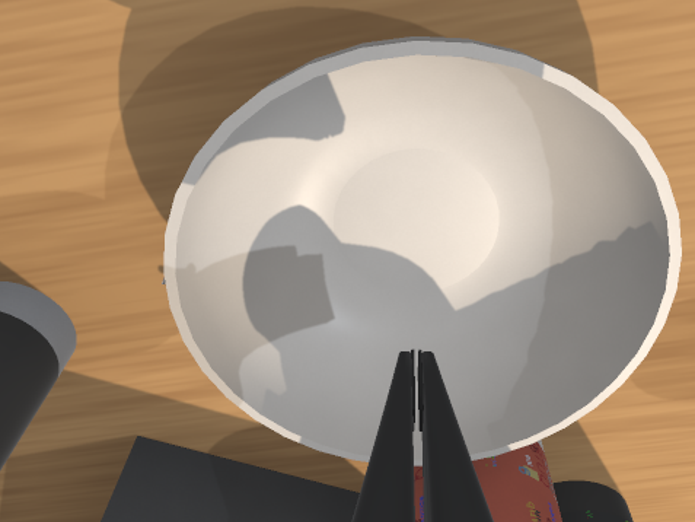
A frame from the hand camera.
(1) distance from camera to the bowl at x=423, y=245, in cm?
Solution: Approximately 20.6 cm
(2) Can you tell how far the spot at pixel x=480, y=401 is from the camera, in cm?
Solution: Approximately 21.3 cm
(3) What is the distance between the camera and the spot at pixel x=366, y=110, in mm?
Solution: Approximately 178 mm
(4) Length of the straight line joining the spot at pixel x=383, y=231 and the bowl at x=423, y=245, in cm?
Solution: Approximately 1.4 cm
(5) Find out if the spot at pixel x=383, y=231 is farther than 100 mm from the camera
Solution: Yep
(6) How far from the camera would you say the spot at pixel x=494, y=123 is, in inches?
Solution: Approximately 7.0 in
